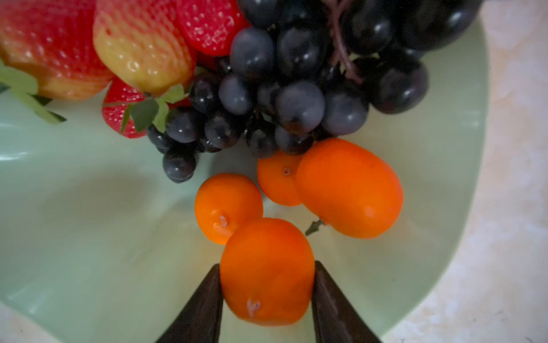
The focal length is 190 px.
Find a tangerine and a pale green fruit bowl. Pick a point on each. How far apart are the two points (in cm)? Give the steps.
Tangerine: at (229, 200), depth: about 11.0 cm
Pale green fruit bowl: at (96, 299), depth: about 10.1 cm
Gap across the image: about 8.3 cm
Depth gap = 11.0 - 10.1 = 0.9 cm
Total distance = sqrt(gap across the image^2 + depth gap^2) = sqrt(8.3^2 + 0.9^2) = 8.3 cm
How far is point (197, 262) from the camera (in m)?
0.122
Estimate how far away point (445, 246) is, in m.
0.073
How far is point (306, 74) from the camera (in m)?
0.069
